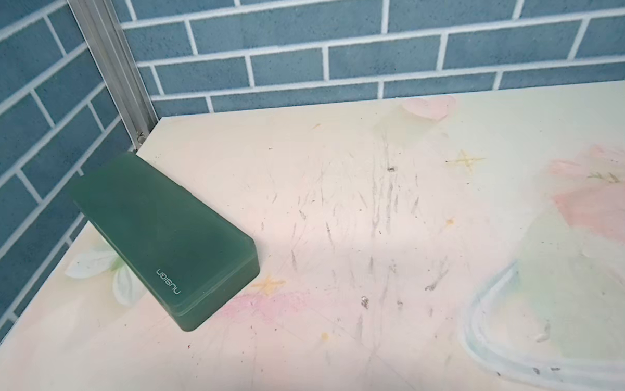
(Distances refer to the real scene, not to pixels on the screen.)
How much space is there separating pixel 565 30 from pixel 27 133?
52.8 cm

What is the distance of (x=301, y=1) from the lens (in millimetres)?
394

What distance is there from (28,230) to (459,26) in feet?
1.520

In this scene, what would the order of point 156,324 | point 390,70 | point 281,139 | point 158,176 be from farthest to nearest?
point 390,70 → point 281,139 → point 158,176 → point 156,324

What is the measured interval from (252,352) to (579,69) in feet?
1.404

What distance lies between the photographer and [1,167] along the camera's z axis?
0.290 metres

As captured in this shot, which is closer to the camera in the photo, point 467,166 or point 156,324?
point 156,324

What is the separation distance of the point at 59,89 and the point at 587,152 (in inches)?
19.52

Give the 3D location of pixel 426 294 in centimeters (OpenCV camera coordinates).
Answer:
(7.0, 5.9, 22.0)

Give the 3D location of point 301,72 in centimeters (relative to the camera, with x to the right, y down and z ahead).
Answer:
(-1.6, -13.1, 43.6)

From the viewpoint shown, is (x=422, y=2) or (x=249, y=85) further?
(x=249, y=85)

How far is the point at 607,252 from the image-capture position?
23.5 cm

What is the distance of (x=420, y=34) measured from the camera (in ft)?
1.328

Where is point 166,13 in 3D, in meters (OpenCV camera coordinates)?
(-0.165, -0.186, 0.407)

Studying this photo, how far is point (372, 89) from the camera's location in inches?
17.45

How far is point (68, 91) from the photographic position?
37.5cm

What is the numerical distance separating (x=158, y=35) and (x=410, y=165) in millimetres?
321

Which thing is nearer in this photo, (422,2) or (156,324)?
(156,324)

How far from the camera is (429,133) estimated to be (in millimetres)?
354

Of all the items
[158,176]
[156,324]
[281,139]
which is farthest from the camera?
[281,139]

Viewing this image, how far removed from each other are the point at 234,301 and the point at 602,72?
433 millimetres

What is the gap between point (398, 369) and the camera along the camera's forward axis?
185 mm

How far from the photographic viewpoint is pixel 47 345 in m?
0.209
